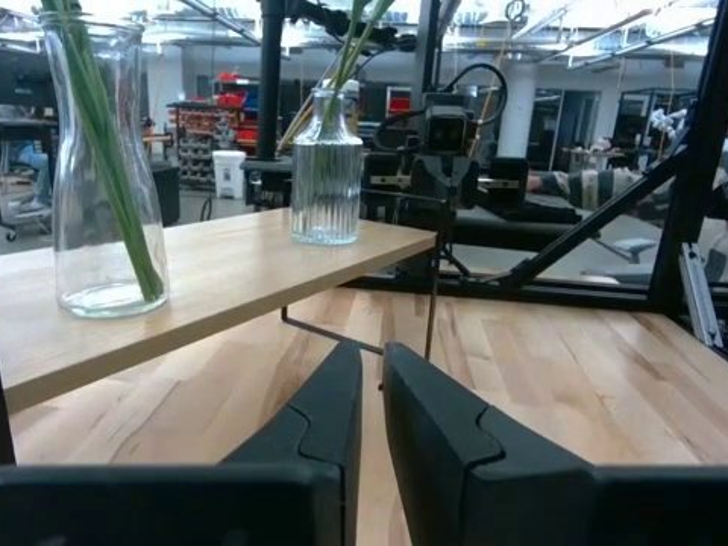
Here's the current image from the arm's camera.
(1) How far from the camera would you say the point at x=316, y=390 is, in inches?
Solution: about 3.1 in
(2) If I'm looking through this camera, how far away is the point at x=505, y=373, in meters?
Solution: about 0.566 m
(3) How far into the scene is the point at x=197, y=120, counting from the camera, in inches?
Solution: about 153.2 in
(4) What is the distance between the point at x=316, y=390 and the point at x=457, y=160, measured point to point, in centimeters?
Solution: about 49.6 cm
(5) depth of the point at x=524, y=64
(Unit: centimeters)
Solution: about 356.7 cm
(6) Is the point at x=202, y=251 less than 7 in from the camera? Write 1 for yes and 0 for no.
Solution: 0
